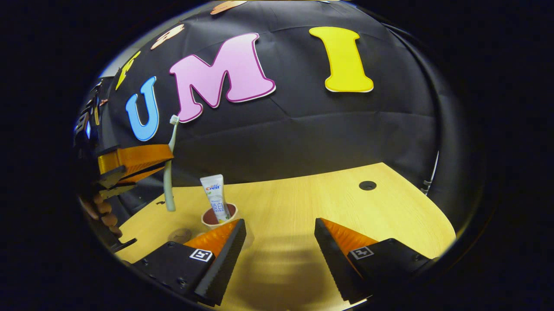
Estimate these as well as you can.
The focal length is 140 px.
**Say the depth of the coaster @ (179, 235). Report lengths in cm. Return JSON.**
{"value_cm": 27}

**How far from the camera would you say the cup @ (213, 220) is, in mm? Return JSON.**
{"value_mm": 233}

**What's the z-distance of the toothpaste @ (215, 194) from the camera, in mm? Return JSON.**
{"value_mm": 236}

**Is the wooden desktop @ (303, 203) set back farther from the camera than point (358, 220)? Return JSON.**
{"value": true}

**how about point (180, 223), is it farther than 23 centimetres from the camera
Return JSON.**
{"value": true}

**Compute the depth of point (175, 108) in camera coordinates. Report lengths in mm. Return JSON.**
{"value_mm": 382}

